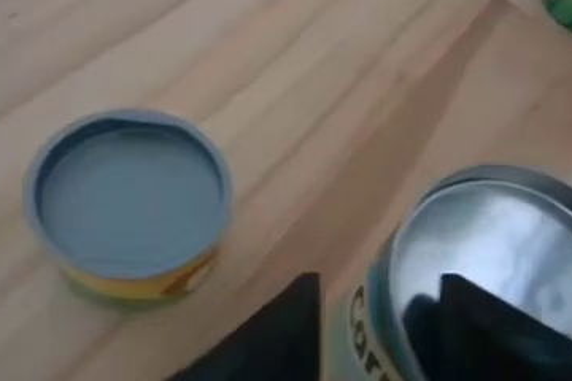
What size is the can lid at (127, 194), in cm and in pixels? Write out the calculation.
Actual span ~ 6.1 cm
Edge pixels: (24, 194), (231, 194)
Span in the image = 231 - 24 = 207 px
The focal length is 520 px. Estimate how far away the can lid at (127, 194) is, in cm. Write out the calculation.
Depth = focal length * actual span / span in the image = 520 * 6.1 / 207 = 15.3 cm
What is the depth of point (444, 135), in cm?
24.7
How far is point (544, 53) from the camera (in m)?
0.292
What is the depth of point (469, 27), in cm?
28.6
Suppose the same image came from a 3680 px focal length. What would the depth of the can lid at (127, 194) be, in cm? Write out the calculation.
Depth = focal length * actual span / span in the image = 3680 * 6.1 / 207 = 108.4 cm
